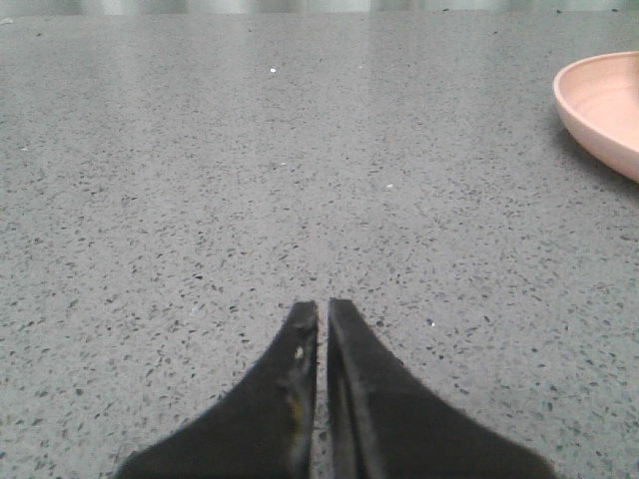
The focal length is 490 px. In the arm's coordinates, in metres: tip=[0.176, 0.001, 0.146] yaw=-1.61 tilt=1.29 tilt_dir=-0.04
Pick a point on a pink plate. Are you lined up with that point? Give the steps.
Pink plate: pixel (597, 87)
Going straight down, the gripper lands at: (313, 446)
Error right in the picture ≈ 0.184 m
Error up in the picture ≈ 0.241 m
Picture right, in the arm's axes = (cos(yaw), sin(yaw)) = (cos(-1.61), sin(-1.61)) = (-0.039, -0.999)
Picture up, in the arm's axes = (-sin(yaw), cos(yaw)) = (0.999, -0.039)
Move = error right × picture right + error up × picture up = 0.184 × (-0.039, -0.999) + 0.241 × (0.999, -0.039) = (0.234, -0.193) m
Goal = tip + move = (0.176, 0.001) + (0.234, -0.193) = (0.410, -0.192) m
Distance to move = √(0.234² + (-0.193)²) = 0.303 m
Lined up (within 0.02 m)? 0.303 ≥ 0.02, so no
